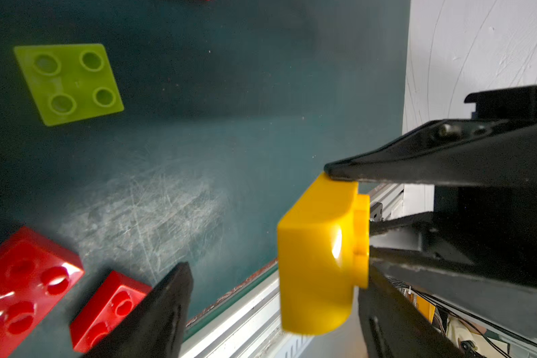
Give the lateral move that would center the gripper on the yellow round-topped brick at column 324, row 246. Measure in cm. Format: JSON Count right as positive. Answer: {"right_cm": 1.5}
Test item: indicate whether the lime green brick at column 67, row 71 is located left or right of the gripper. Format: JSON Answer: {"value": "left"}
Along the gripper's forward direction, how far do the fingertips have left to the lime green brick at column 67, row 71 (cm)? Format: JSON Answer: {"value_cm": 4.4}
